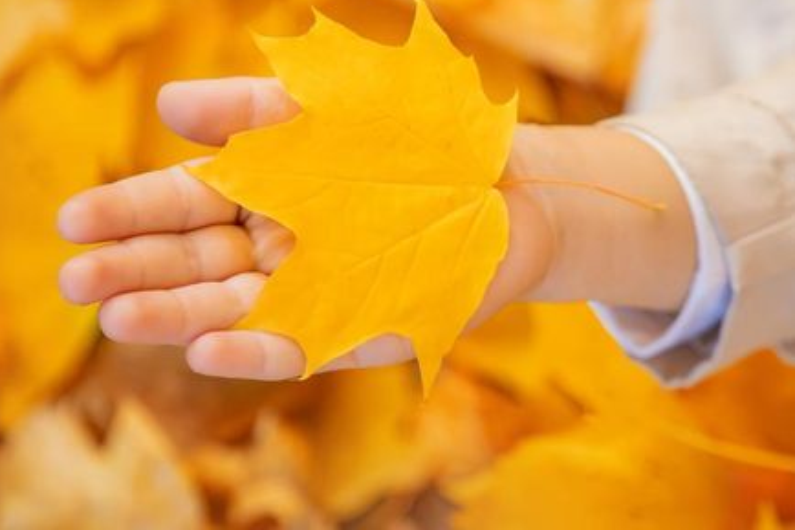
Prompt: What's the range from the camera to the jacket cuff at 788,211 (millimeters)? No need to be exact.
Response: 460

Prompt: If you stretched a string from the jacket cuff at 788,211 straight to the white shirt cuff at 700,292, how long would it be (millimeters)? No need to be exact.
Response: 28

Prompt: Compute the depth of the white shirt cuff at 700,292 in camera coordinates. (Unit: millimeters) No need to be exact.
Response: 460

